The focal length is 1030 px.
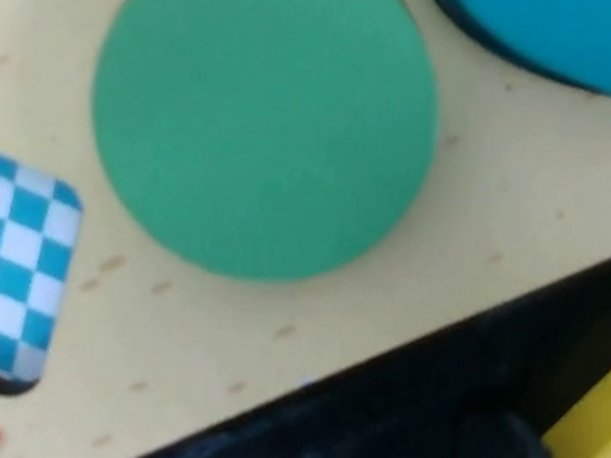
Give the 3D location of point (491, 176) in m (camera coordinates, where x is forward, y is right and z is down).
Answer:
(0.106, 0.019, -0.005)

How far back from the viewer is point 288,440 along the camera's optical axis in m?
0.12

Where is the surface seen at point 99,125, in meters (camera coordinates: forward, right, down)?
(0.098, -0.020, -0.010)

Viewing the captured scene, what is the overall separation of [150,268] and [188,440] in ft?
0.08

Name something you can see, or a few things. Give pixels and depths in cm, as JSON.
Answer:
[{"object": "green disc", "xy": [264, 103], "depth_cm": 9.8}]

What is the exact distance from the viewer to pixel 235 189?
10.0 cm

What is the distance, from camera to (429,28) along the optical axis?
10.2 centimetres

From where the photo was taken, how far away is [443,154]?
0.346 ft

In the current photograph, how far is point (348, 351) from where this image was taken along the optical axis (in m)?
0.11

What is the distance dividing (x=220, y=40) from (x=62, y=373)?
4.1cm

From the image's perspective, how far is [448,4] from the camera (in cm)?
10.0

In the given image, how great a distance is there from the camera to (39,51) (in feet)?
0.34

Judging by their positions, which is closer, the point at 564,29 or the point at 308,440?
the point at 564,29

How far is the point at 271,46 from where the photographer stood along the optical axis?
97mm

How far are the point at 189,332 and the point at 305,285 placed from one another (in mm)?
13

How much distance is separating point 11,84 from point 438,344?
0.06 metres
